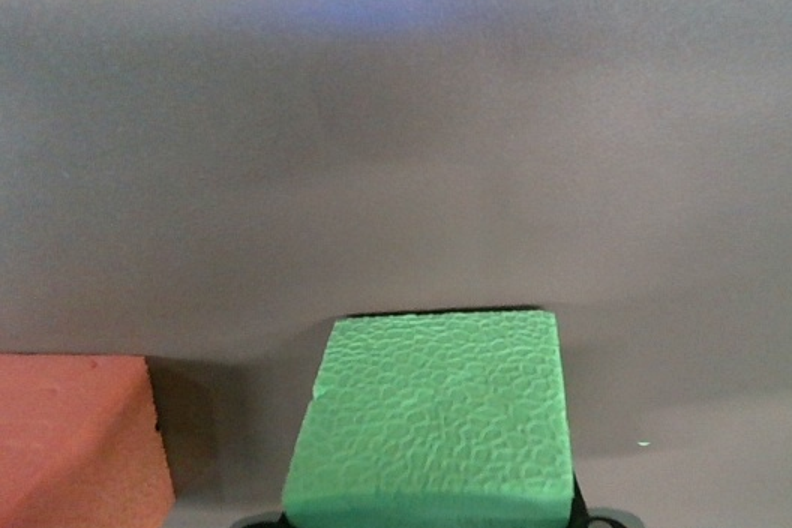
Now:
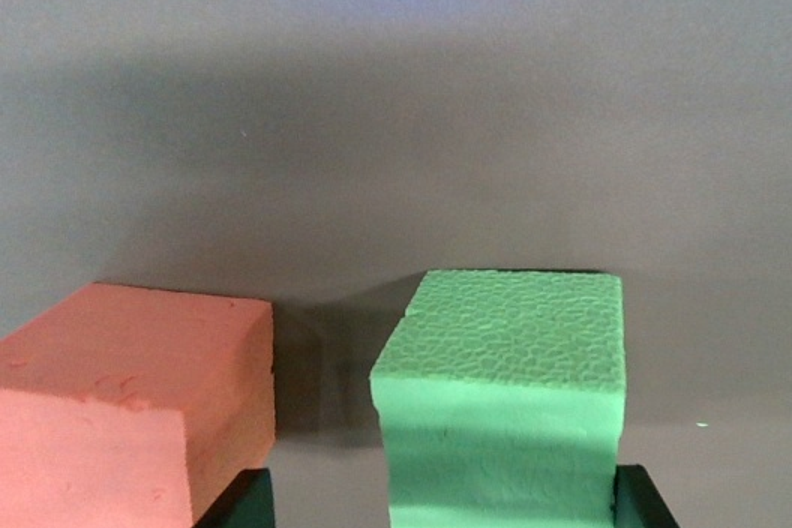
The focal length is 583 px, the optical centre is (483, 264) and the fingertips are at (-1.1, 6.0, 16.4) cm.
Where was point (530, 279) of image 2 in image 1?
[454, 325]
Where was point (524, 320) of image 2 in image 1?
[452, 386]
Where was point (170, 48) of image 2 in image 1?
out of view
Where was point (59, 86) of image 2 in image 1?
out of view
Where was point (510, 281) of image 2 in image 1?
[432, 329]
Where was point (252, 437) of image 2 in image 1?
[135, 510]
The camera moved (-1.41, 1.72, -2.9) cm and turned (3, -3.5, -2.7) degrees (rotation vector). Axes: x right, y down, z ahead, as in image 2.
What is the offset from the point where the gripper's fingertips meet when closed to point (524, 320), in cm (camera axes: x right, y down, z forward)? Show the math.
Match in image 1: (452, 386)
Lens distortion: small
Corrected for the turn = (452, 386) rotated by (-3, 3.5, 2.7) degrees = (481, 417)
Disparity in y = 417 - 320 = 97 px
Pixels from centre = 417 - 264 = 153 px
Depth = (focal length * move down - pixels from centre * move ahead) / disparity = (583 * 1.72 - 153 * (-2.9)) / 97 = (1002.76 - (-443.7)) / 97 = 1446.46 / 97 = 14.9 cm
Right of the camera = (x - centre x) * depth / focal length = (524 - 483) * 14.9 / 583 = 1.0 cm
Down from the camera = (y - centre y) * depth / focal length = (320 - 264) * 14.9 / 583 = 1.4 cm
From the fingertips = (right, down, depth) - fingertips = (1.0, 1.4, 14.9) - (-1.1, 6.0, 16.4) = (2.1, -4.6, -1.5) cm
If I closed now, would that point be between the fingertips? no
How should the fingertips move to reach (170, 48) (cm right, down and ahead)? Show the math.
Match in image 1: out of view, so can't triangulate
Depth ~ 15.4 cm
Right of the camera ~ -8.4 cm
Down from the camera ~ -5.8 cm
From the fingertips = (right, down, depth) - fingertips = (-8.4, -5.8, 15.4) - (-1.1, 6.0, 16.4) = (-7.3, -11.8, -1.0) cm
If I closed now, would that point be between the fingertips? no
